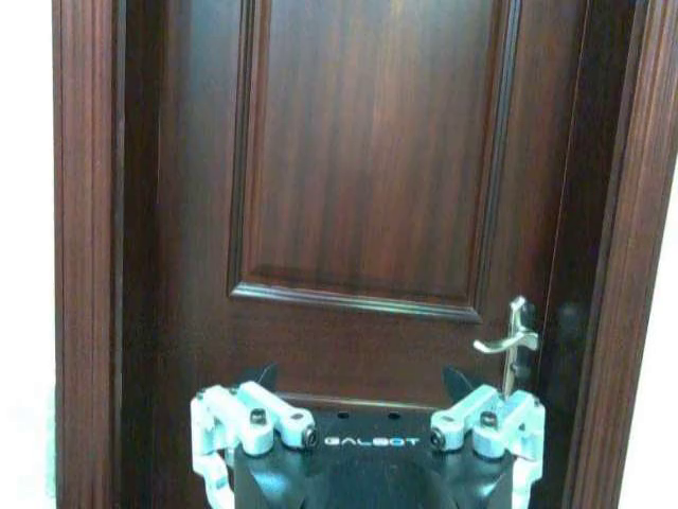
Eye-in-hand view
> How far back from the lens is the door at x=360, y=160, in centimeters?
Roughly 51.7 centimeters from the viewpoint.
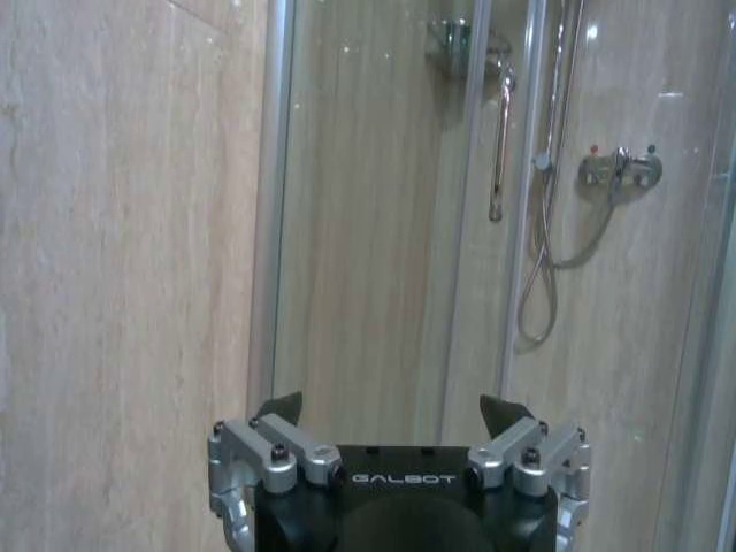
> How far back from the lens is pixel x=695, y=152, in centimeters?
Roughly 104.9 centimeters from the viewpoint.
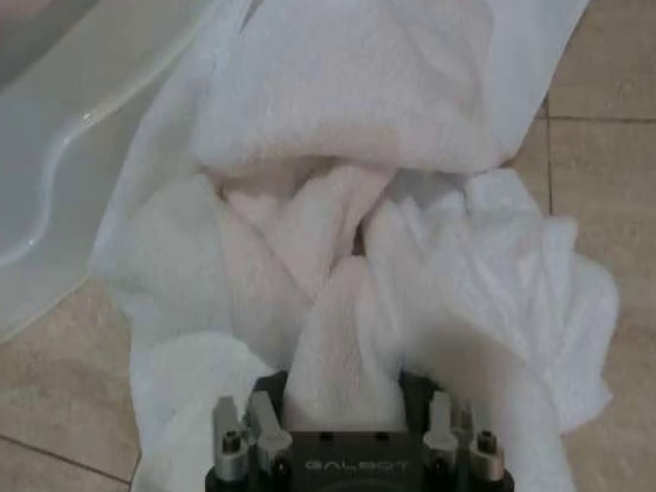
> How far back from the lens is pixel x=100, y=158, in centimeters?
Roughly 44.2 centimeters from the viewpoint.
